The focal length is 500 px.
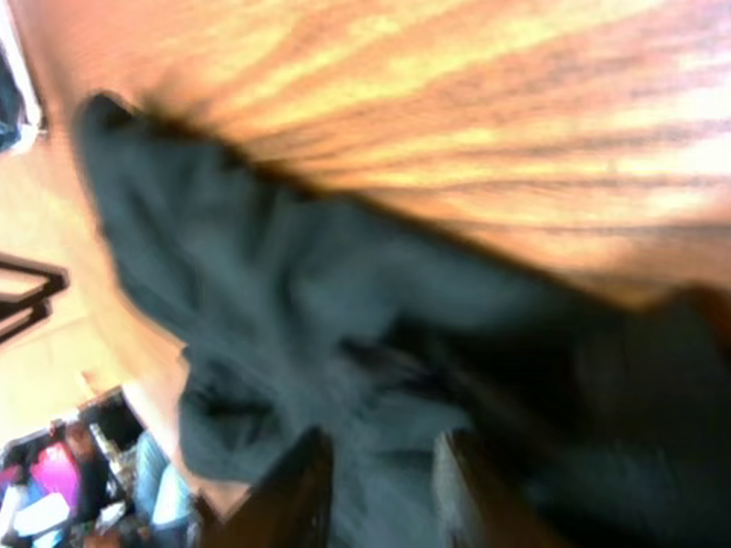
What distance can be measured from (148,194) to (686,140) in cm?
19.6

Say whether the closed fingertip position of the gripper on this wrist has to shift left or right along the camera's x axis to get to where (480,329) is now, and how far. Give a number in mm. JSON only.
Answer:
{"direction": "right", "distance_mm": 24}

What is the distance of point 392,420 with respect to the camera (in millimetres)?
122

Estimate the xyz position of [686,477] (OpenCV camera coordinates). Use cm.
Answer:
(5.0, 3.1, 7.4)

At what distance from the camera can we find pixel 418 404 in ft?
0.38

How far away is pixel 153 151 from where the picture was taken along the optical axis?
0.676 ft

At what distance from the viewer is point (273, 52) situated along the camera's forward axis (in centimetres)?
15.4

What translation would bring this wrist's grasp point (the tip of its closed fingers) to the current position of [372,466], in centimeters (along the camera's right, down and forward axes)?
(-0.1, 1.8, 4.0)

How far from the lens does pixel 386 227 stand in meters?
0.13

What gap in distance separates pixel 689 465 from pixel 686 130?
52mm

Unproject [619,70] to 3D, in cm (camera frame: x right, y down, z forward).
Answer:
(4.2, -3.4, 7.9)

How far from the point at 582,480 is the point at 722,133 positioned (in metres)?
0.06

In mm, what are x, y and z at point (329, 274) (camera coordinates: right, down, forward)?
(-10, 0, 141)

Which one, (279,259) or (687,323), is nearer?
(687,323)

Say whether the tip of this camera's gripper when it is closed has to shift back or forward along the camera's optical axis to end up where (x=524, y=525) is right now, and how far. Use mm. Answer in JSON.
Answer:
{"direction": "back", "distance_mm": 38}

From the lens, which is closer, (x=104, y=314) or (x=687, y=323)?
(x=687, y=323)

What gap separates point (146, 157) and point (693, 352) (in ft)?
0.66

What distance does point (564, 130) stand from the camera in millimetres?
90

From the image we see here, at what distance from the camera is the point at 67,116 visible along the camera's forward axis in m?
0.42

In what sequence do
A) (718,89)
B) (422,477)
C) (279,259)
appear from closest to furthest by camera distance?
(718,89)
(422,477)
(279,259)

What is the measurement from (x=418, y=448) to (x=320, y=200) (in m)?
0.08

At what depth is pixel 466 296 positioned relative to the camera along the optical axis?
0.380 feet

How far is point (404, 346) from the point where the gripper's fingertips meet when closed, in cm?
4.0

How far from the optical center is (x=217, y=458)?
0.26 meters

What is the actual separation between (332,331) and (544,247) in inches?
2.71

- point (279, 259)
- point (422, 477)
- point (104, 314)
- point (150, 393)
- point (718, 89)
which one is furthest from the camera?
point (104, 314)
